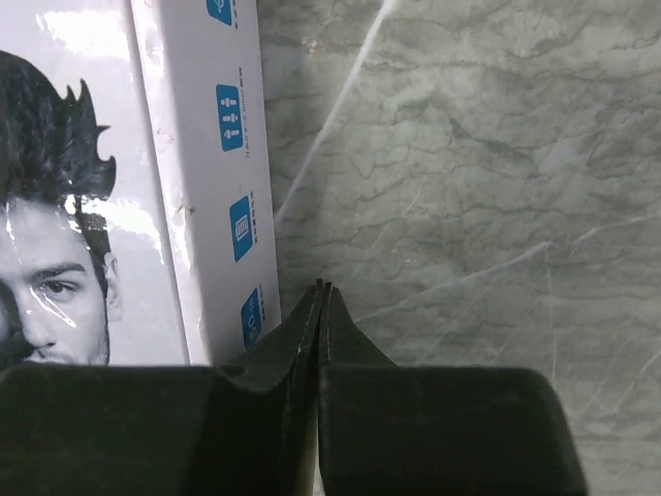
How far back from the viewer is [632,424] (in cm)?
15.4

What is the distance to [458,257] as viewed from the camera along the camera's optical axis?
0.14 meters

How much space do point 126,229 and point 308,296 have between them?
6.0cm

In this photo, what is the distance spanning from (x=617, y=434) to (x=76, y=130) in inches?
8.04

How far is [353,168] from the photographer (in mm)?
136

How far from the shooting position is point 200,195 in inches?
3.66

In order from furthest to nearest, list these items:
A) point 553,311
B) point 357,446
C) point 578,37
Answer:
1. point 553,311
2. point 578,37
3. point 357,446

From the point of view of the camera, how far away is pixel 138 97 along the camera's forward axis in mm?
82

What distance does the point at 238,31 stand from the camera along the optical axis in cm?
11.2

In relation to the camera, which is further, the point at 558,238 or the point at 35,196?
the point at 558,238

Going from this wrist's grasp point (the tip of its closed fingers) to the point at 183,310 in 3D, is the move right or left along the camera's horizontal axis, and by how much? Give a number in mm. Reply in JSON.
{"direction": "left", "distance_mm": 31}

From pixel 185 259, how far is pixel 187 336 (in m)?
0.02

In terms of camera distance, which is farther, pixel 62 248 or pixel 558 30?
pixel 558 30

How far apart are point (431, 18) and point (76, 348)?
0.13 meters

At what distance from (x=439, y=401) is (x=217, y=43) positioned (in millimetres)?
100

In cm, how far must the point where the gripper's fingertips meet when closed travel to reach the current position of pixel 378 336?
2.7

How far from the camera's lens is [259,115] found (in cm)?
13.0

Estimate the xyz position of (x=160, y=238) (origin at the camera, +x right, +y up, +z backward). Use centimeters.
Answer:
(-3.9, 0.2, -9.0)

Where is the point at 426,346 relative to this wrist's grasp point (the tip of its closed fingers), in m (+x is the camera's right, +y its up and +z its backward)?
(0.039, -0.020, -0.006)

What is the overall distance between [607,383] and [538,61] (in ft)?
0.39

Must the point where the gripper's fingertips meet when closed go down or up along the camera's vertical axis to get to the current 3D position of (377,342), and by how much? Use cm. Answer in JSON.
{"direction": "down", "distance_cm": 1.9}

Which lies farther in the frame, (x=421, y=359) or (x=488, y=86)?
(x=421, y=359)

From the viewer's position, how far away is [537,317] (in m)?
0.14

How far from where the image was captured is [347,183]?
5.44 inches

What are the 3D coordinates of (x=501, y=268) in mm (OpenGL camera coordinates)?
(57, -8, -141)

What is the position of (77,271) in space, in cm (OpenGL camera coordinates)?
(-6.1, -0.6, -9.5)

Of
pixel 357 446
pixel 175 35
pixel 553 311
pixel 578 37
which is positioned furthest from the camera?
pixel 553 311
